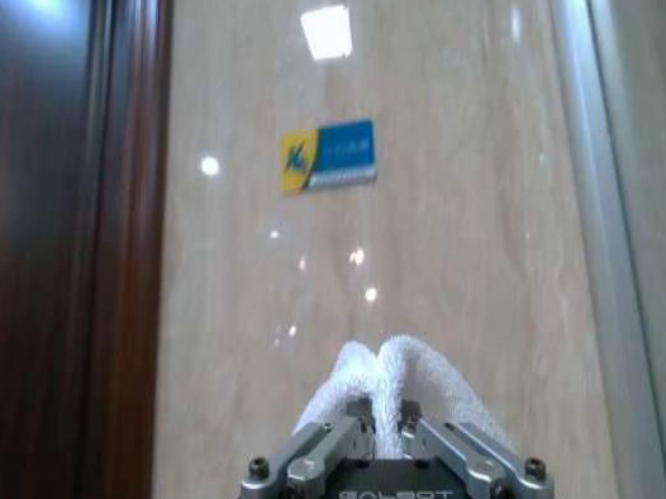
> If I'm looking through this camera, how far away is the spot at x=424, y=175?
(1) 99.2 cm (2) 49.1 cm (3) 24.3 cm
(2)
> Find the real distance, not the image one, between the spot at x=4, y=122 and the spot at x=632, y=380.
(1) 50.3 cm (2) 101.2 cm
(2)
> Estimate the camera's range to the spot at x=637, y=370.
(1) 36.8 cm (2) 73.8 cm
(1)
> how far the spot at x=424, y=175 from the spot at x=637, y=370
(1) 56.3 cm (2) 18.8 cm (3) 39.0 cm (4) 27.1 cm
(4)
